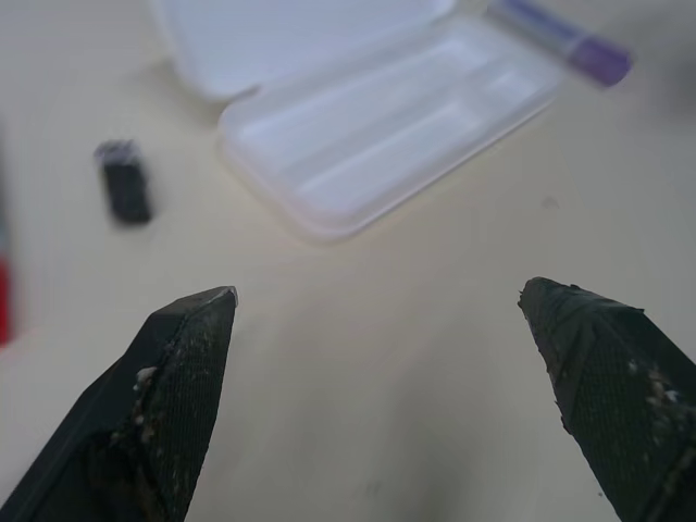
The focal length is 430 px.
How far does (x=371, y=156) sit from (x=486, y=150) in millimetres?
70

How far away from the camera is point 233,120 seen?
0.22 meters

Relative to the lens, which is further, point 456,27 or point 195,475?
point 456,27

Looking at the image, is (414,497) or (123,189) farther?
(123,189)

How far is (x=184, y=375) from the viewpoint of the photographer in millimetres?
70

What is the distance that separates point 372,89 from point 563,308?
7.96 inches

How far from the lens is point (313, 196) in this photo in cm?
19.3

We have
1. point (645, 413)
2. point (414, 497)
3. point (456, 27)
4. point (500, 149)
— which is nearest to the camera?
point (645, 413)

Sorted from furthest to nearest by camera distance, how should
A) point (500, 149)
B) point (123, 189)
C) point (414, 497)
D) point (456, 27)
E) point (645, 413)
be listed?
point (456, 27) > point (500, 149) > point (123, 189) > point (414, 497) > point (645, 413)

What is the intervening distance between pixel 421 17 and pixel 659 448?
0.29m

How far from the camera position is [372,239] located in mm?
191

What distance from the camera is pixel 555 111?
27.6 centimetres

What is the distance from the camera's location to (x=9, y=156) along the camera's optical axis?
7.53 inches

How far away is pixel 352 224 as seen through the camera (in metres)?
0.19

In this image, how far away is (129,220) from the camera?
0.18 metres

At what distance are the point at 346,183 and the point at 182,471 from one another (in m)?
0.15

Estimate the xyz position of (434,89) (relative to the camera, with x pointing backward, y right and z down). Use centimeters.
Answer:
(-26.1, 5.3, -10.7)

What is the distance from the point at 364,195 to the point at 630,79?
10.12 inches

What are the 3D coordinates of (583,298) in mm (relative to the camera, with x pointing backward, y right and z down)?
(-82, 45, 7)

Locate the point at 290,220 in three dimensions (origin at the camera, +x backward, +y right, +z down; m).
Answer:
(-0.189, -0.025, -0.019)

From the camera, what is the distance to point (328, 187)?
0.653ft

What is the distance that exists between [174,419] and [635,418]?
7.1 cm
